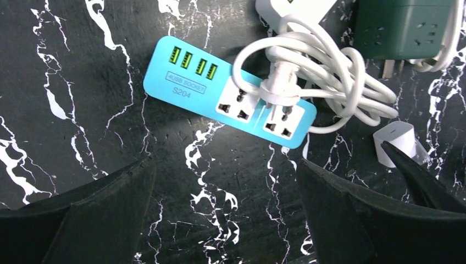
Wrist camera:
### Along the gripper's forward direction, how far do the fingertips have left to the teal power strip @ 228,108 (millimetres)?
Roughly 69 mm ahead of the tips.

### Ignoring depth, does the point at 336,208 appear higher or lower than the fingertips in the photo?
In the photo, the point at 336,208 appears lower than the fingertips.

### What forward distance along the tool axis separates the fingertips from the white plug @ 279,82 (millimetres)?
About 59 mm along the axis.

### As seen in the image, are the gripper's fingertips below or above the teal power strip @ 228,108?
In the image, the gripper's fingertips are below the teal power strip @ 228,108.

